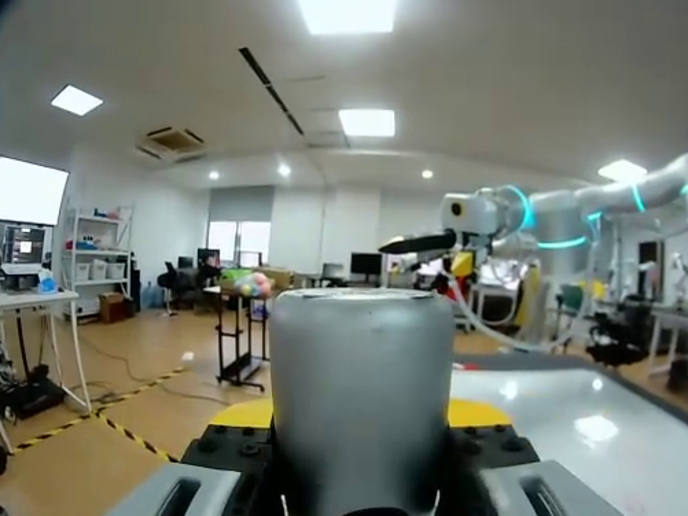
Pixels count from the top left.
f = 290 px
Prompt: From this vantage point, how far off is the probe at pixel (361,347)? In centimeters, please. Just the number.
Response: 6.4

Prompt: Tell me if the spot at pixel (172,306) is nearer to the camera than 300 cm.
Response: no

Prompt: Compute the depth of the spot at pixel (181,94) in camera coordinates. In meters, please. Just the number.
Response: 2.284

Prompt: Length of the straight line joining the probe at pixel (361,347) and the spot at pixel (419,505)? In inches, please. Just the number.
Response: 2.3

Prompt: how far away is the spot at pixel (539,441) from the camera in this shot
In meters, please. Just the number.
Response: 0.256

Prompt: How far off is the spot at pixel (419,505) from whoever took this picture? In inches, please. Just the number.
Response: 2.4

